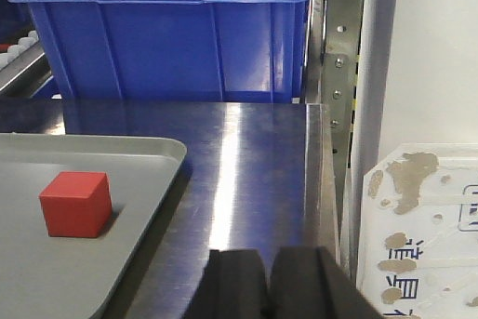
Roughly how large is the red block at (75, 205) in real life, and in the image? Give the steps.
True size ≈ 4.7 cm
Opposite edges: (75, 172), (75, 237)
Size in pixels = 237 − 172 = 65 px
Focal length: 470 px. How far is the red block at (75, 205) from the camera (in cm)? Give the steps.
Depth = focal length × true size ÷ size in pixels = 470 × 4.7 ÷ 65 = 34.0 cm
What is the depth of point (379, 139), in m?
0.794
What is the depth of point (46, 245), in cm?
32.5
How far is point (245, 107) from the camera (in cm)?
54.6
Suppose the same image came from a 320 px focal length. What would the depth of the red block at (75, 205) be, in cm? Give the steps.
Depth = focal length × true size ÷ size in pixels = 320 × 4.7 ÷ 65 = 23.1 cm
